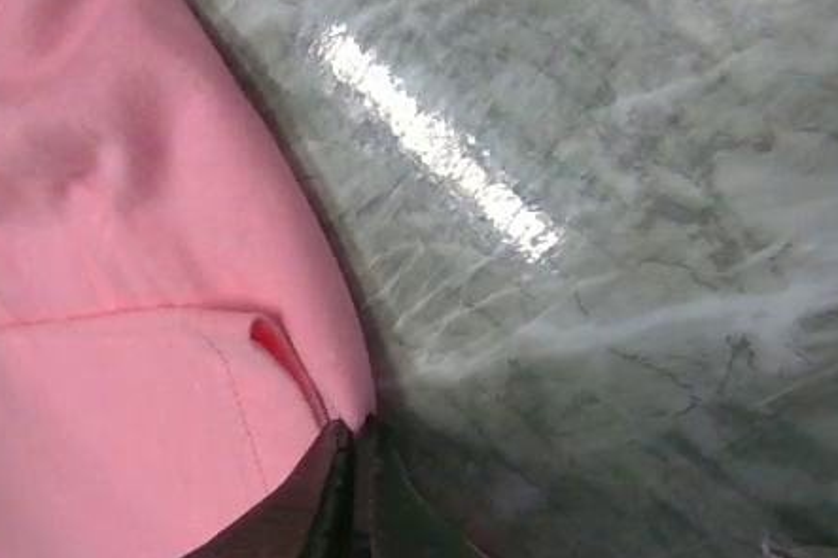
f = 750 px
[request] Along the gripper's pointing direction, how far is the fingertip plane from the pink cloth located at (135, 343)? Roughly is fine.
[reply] approximately 3 cm
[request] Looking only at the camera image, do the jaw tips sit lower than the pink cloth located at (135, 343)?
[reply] yes
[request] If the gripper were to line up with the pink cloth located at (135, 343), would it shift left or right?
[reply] left
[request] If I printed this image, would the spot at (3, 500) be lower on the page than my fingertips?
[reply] yes
